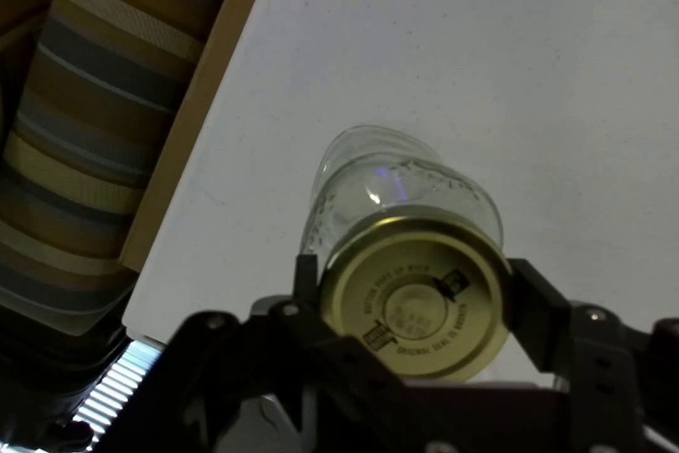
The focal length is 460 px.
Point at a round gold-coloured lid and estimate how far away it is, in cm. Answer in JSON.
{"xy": [415, 277], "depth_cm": 14.8}
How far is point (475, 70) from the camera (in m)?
0.296
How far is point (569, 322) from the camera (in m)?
0.120
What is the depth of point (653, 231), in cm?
32.7
